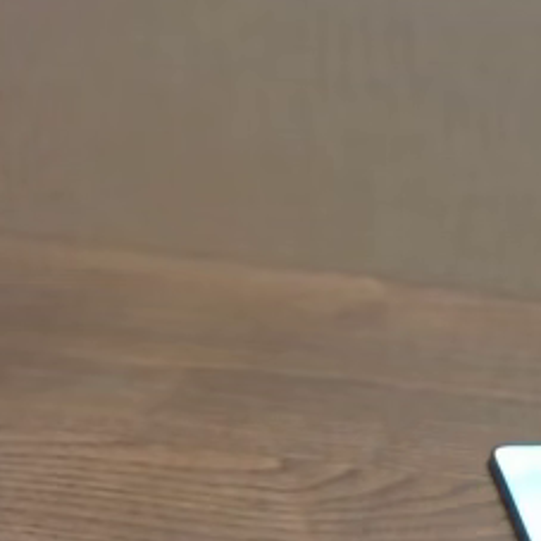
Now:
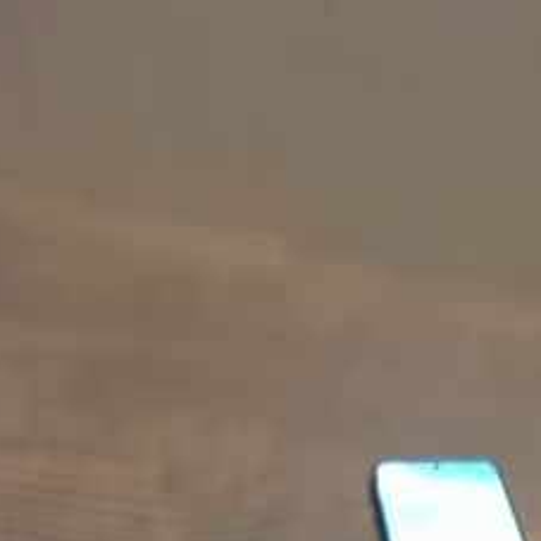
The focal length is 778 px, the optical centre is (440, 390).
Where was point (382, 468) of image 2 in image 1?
[500, 451]
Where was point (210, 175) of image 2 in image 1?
[308, 225]
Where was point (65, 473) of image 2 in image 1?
[185, 464]
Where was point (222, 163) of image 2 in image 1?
[318, 212]
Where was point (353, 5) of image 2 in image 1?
[433, 48]
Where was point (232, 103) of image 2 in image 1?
[325, 153]
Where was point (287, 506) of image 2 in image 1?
[406, 487]
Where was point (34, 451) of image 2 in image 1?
[155, 447]
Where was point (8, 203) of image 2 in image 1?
[124, 266]
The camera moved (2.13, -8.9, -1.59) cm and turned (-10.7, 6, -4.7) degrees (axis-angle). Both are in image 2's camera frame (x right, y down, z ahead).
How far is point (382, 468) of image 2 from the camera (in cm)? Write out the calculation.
Match in image 1: (500, 451)
Lens distortion: small
With the camera's turn undone = (500, 451) rotated by (10.7, -6, 4.7) degrees = (419, 307)
Shift in y = 307 − 468 = -161 px
Pixels from centre = 307 − 390 = -83 px
Depth = (focal length × move down − pixels from centre × move ahead) / shift = (778 × (-8.9) − (-83) × (-1.59)) / (-161) = (-6924.2 − 131.97) / (-161) = -7056.17 / (-161) = 43.8 cm
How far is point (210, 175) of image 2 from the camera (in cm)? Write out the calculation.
Match in image 1: (308, 225)
Lens distortion: small
With the camera's turn undone = (308, 225) rotated by (10.7, -6, 4.7) degrees = (233, 44)
Shift in y = 44 − 175 = -131 px
Pixels from centre = 44 − 390 = -346 px
Depth = (focal length × move down − pixels from centre × move ahead) / shift = (778 × (-8.9) − (-346) × (-1.59)) / (-131) = (-6924.2 − 550.14) / (-131) = -7474.34 / (-131) = 57.1 cm
